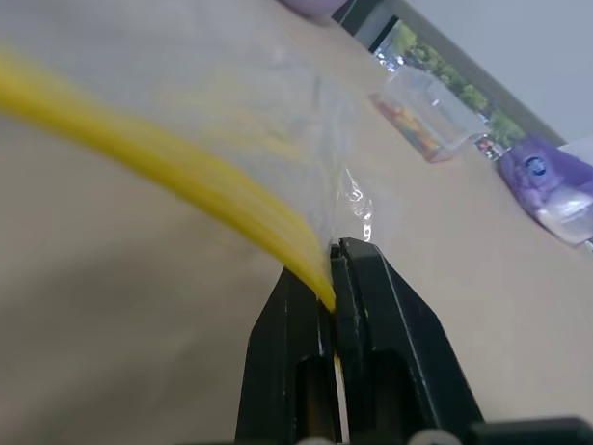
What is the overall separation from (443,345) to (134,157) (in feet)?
0.205

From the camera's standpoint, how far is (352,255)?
77 mm

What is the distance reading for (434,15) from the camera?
659 mm

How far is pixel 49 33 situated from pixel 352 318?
0.179 metres

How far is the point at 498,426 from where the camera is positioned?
0.049m

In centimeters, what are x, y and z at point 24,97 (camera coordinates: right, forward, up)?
(-4.9, 6.7, 2.2)

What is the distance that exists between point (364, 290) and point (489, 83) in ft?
2.319

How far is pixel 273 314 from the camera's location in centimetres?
6.9

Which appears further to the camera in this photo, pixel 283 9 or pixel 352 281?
pixel 283 9

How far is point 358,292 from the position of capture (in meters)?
0.070

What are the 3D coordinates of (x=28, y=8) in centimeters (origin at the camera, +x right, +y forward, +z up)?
(-12.2, 17.1, 9.8)

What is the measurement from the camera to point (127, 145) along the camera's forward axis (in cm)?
6.8

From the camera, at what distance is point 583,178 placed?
1.424 ft

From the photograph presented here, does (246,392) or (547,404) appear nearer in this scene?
(246,392)

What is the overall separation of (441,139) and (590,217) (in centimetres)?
22.0

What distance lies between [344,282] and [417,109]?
0.354 meters

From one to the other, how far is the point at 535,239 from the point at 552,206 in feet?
0.281

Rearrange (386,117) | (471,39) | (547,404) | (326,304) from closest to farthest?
1. (326,304)
2. (547,404)
3. (386,117)
4. (471,39)

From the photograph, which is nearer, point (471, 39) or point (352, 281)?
point (352, 281)

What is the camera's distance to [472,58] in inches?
25.46

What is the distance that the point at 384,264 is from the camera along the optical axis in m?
0.075

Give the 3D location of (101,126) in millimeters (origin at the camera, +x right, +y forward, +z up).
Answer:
(-35, 68, 17)

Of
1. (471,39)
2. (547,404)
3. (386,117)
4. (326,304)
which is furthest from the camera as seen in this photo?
(471,39)
